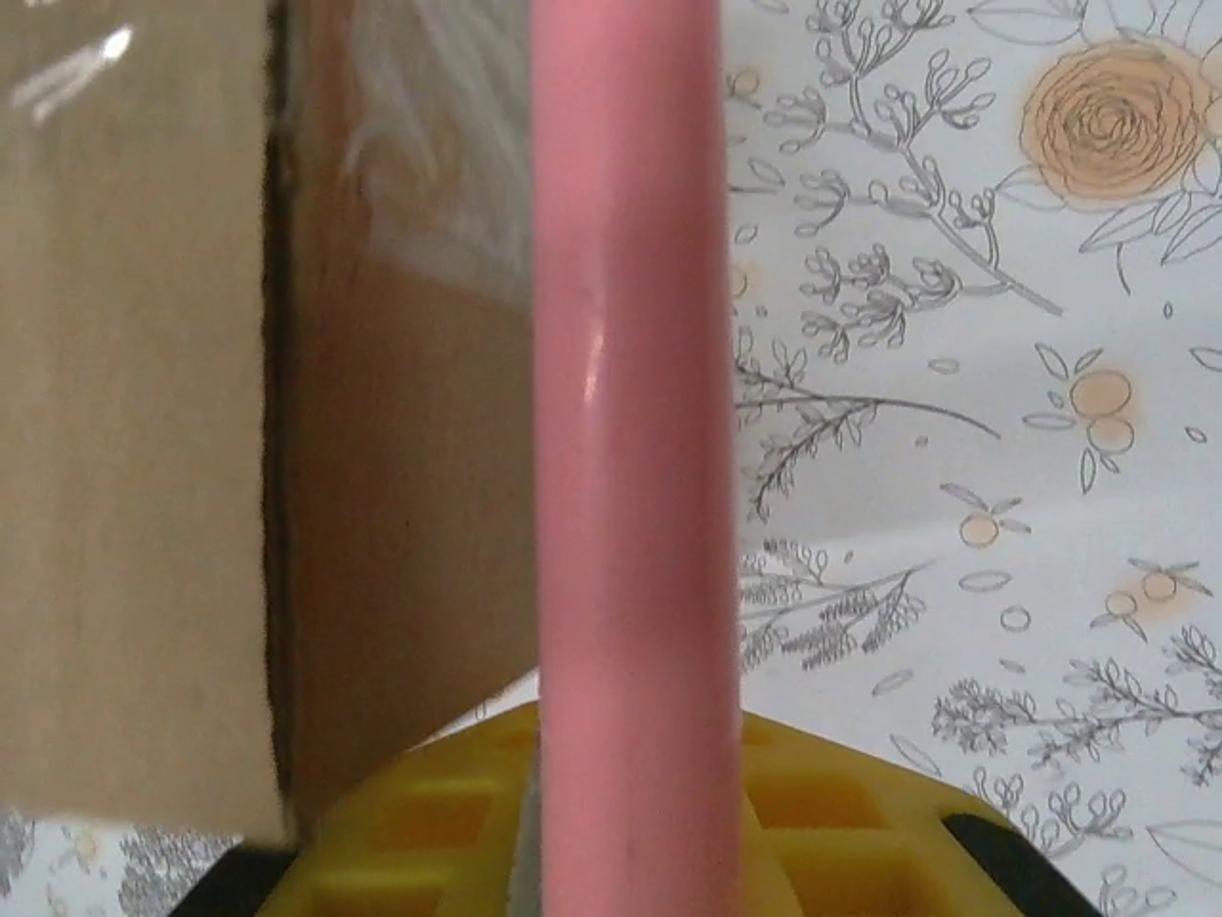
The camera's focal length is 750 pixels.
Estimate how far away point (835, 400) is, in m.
0.19
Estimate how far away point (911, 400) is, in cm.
18.8
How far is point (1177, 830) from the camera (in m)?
0.17
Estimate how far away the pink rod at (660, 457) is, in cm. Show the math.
True size ≈ 1.2 cm
Edges: (536, 460), (729, 456)
Apparent size = √((729 − 536)² + (460 − 456)²) = 193 px
Distance = focal length × true size ÷ apparent size = 750 × 1.2 ÷ 193 = 4.7 cm
